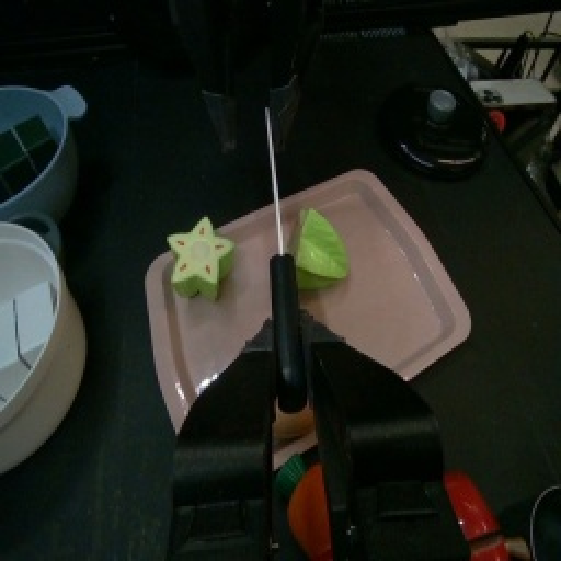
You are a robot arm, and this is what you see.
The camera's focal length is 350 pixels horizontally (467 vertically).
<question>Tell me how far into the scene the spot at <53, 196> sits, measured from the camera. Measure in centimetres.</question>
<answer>29.0 cm</answer>
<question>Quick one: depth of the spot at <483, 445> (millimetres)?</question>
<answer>245 mm</answer>
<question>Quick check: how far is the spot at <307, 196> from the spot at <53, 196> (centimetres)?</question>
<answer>22.6 cm</answer>
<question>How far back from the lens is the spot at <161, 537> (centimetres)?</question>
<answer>21.6 cm</answer>
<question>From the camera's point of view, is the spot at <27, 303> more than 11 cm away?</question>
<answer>yes</answer>
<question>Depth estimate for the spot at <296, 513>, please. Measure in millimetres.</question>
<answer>198 mm</answer>
